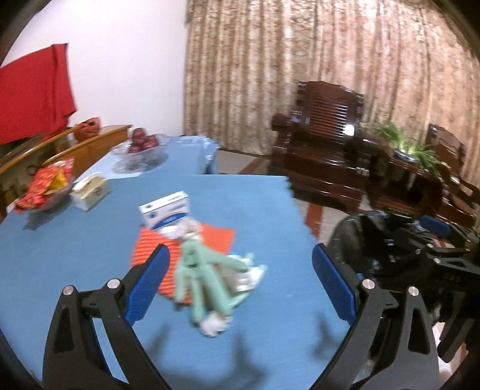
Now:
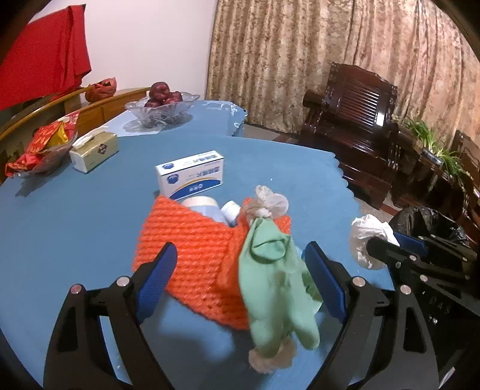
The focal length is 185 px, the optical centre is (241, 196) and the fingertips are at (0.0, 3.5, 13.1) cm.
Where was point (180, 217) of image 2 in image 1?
[156, 240]
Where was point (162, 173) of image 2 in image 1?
[145, 211]
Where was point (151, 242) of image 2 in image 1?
[140, 256]
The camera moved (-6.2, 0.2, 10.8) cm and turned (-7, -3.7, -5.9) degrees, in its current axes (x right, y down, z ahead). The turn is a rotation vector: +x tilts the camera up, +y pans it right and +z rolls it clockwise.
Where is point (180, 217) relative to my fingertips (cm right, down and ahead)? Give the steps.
Match in image 1: (156, 240)
Lens distortion: too large to triangulate
Depth by eye ~ 17.7 cm
Right of the camera ~ -6.2 cm
Down from the camera ~ 2.1 cm
Offset = (right, down, depth) - fingertips = (-6.2, 2.1, 17.7) - (0.0, 3.5, 13.1) = (-6.2, -1.4, 4.6) cm
Between the fingers? no
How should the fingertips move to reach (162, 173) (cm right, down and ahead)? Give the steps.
Match in image 1: (145, 211)
Lens distortion: too large to triangulate
Depth by eye ~ 23.6 cm
Right of the camera ~ -10.9 cm
Down from the camera ~ -3.2 cm
Offset = (right, down, depth) - fingertips = (-10.9, -3.2, 23.6) - (0.0, 3.5, 13.1) = (-10.9, -6.7, 10.5) cm
Between the fingers? no
